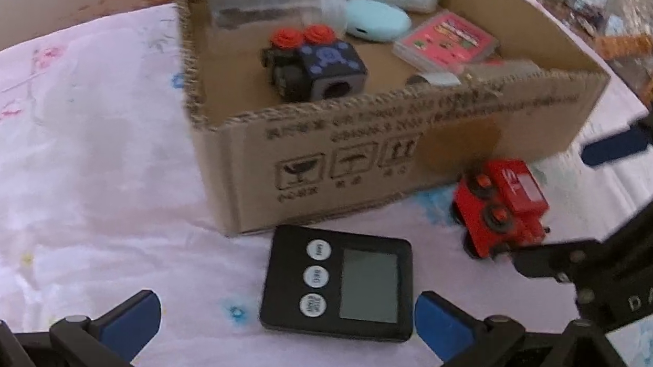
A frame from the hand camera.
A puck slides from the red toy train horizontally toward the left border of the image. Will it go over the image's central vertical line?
yes
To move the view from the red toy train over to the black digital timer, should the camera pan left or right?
left
